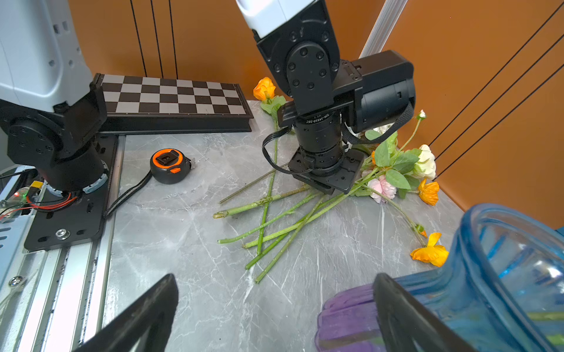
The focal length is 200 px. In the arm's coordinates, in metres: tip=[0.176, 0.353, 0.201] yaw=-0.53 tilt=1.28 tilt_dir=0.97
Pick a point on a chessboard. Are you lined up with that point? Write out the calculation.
Chessboard: at (149, 105)
Going straight down, the gripper lands at: (233, 343)
Offset right in the image ≈ -0.221 m
Offset up in the image ≈ 0.346 m
Image right, in the arm's axes = (cos(yaw), sin(yaw)) = (cos(-0.53), sin(-0.53)) = (0.863, -0.506)
Image up, in the arm's axes = (-sin(yaw), cos(yaw)) = (0.506, 0.863)
Move = offset right × image right + offset up × image up = -0.221 × (0.863, -0.506) + 0.346 × (0.506, 0.863) = (-0.016, 0.410) m
Goal = tip + move = (0.176, 0.353) + (-0.016, 0.410) = (0.160, 0.763) m
Length of the move = √((-0.016)² + 0.410²) = 0.410 m
Lined up (within 0.02 m)? 0.410 ≥ 0.02, so no
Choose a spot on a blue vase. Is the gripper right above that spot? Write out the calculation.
Blue vase: at (494, 294)
Going straight down, the gripper lands at: (233, 343)
Offset right in the image ≈ 0.100 m
Offset up in the image ≈ -0.006 m (measured parallel to the ground, though from here the point appears above the landing spot)
Image right, in the arm's axes = (cos(yaw), sin(yaw)) = (cos(-0.53), sin(-0.53)) = (0.863, -0.506)
Image up, in the arm's axes = (-sin(yaw), cos(yaw)) = (0.506, 0.863)
Move = offset right × image right + offset up × image up = 0.100 × (0.863, -0.506) + (-0.006) × (0.506, 0.863) = (0.083, -0.056) m
Goal = tip + move = (0.176, 0.353) + (0.083, -0.056) = (0.259, 0.297) m
Length of the move = √(0.083² + (-0.056)²) = 0.100 m
Lined up (within 0.02 m)? 0.100 ≥ 0.02, so no
